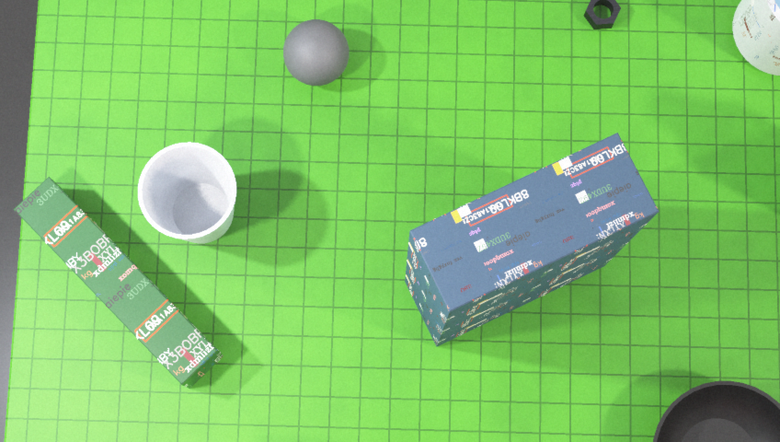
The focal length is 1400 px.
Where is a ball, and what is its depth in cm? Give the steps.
Pixel: (315, 52)
Edge pixels: (283, 52), (349, 52)
Size in the image = 349 - 283 = 66 px
Real size: about 5.2 cm
Distance from the camera = focal length * real size / size in the image = 1400 * 5.2 / 66 = 110.3 cm
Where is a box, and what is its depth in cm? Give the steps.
Pixel: (119, 283)
Edge pixels: (31, 193), (205, 373)
Size in the image = sqrt((205 - 31)^2 + (373 - 193)^2) = 250 px
Real size: about 19.7 cm
Distance from the camera = focal length * real size / size in the image = 1400 * 19.7 / 250 = 110.3 cm
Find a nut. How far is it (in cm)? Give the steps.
Pixel: (599, 21)
Edge pixels: (584, 14), (617, 14)
Size in the image = 617 - 584 = 33 px
Real size: about 2.7 cm
Distance from the camera = focal length * real size / size in the image = 1400 * 2.7 / 33 = 114.5 cm
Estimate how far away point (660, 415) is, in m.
1.12
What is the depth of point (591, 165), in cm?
91.6
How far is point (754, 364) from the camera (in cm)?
112.4
